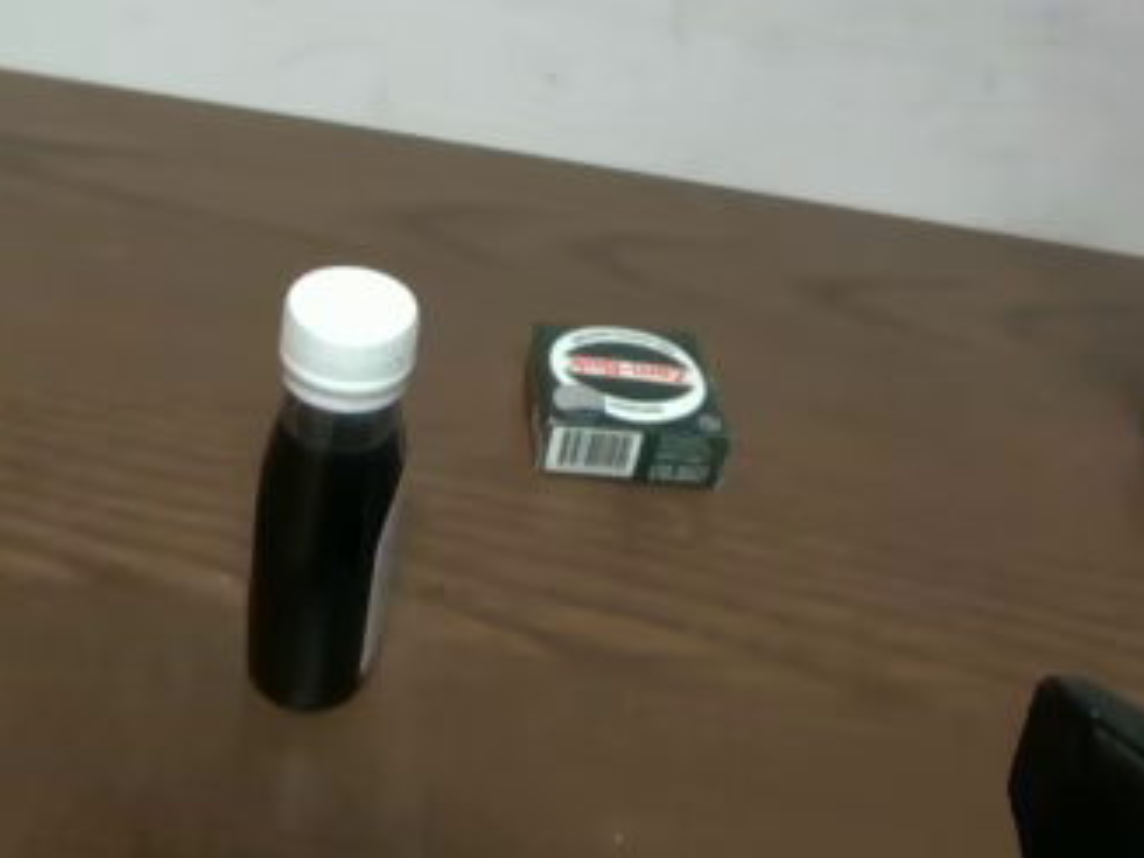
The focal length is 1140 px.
The estimated width of the small dark green box near (627, 414) is 6.5 centimeters.
The physical width of the small black bottle near (330, 478) comes out to 3.2 centimeters.
The depth of the small dark green box near (627, 414) is 38.0 centimeters.
The range from the camera to the small black bottle near (330, 478) is 25.8 centimeters.
